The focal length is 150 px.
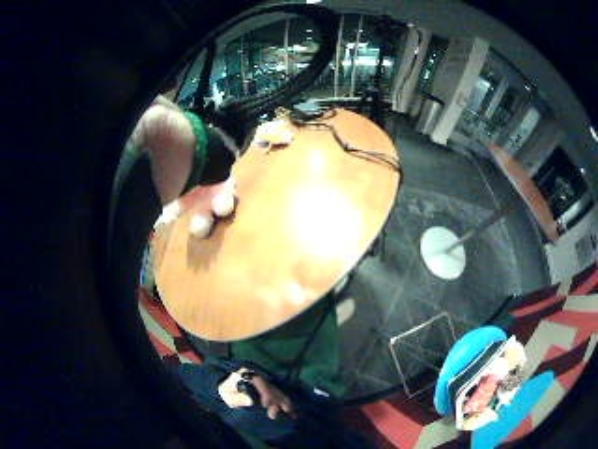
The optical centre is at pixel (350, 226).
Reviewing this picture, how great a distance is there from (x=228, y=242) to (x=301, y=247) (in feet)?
0.44

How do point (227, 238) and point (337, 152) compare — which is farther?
point (337, 152)

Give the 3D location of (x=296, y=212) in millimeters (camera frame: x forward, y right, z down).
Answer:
(232, -86, -22)

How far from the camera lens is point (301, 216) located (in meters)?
0.23

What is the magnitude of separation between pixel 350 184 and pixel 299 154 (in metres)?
0.14

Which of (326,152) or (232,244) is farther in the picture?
(326,152)

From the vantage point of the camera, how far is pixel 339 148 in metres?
0.32

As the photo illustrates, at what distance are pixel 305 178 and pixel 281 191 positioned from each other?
0.165ft

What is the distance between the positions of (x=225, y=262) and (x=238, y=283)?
0.04m

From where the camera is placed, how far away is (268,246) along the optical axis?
0.671ft

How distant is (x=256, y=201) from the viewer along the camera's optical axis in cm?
23.6

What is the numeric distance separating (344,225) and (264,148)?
0.955ft

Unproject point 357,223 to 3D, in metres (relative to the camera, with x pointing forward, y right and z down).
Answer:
(0.230, 0.011, -0.004)

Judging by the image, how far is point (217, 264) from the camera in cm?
18.2

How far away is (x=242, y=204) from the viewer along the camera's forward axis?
0.23 meters

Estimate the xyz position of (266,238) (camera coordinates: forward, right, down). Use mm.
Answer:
(209, -127, 18)

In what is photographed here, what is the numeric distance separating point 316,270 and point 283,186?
16.2 cm

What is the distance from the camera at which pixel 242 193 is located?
9.65 inches

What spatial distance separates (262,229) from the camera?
216 mm

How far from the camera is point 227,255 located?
0.19 meters
